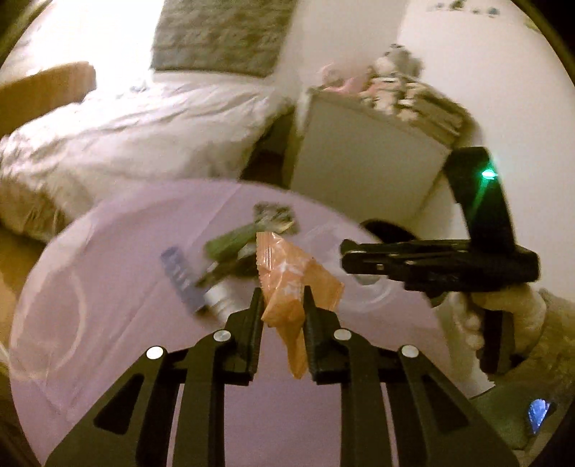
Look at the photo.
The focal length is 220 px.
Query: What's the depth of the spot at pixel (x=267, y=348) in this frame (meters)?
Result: 0.195 metres
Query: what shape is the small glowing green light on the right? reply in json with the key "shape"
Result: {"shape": "round"}
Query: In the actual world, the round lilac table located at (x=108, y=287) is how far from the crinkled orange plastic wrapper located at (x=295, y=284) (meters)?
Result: 0.211 metres
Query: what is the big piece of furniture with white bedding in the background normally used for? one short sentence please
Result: it's normally used for sleeping on.
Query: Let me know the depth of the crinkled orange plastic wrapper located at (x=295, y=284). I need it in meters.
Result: 0.123 metres
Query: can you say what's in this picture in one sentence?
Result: black gripper fingers are at a crinkled orange item above a purplish table with some blurry things on it, with another black robot gripper on the right and a bed in the background.
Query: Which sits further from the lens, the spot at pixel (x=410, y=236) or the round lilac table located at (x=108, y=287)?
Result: The spot at pixel (x=410, y=236)
